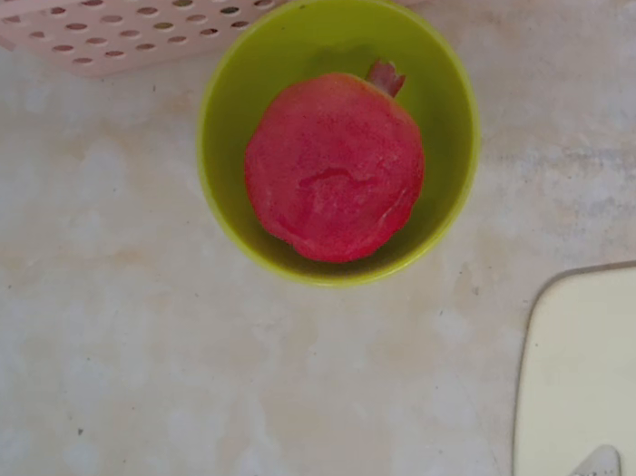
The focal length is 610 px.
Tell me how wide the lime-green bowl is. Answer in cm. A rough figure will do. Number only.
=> 11
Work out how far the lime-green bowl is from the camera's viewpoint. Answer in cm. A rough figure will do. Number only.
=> 26
